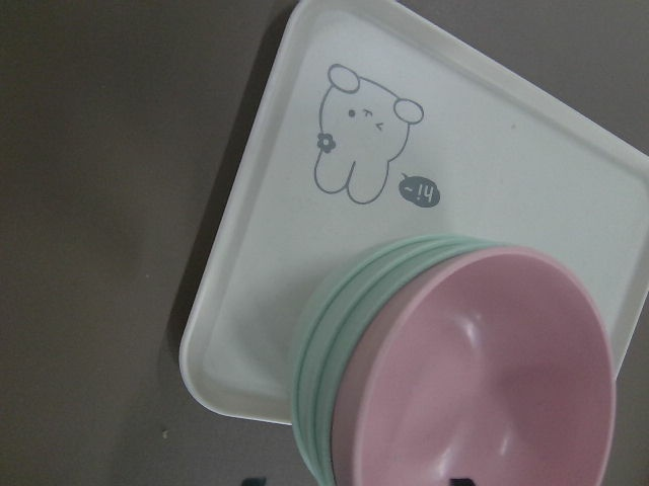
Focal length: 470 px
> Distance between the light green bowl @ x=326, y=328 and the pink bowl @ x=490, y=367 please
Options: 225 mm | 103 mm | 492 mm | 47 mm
103 mm
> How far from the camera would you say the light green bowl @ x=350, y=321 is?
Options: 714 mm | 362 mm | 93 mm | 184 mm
184 mm
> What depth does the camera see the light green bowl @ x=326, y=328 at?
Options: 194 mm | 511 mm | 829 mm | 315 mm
194 mm
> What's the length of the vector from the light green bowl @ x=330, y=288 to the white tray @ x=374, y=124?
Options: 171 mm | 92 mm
92 mm
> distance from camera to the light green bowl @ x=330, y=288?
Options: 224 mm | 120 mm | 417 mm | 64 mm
224 mm
